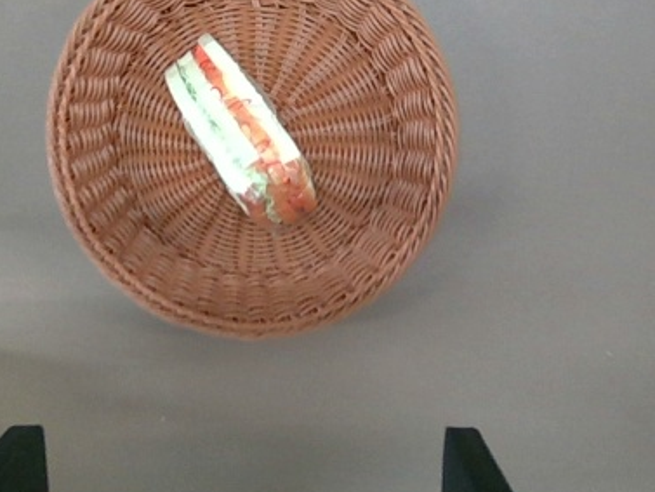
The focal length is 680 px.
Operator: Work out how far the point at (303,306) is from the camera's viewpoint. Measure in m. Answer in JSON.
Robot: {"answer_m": 0.52}
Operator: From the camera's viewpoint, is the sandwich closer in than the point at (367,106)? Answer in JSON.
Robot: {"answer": true}
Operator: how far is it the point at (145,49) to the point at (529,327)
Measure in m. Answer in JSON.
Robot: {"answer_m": 0.38}
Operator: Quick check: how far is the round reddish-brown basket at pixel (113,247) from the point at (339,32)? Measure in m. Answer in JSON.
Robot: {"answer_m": 0.23}
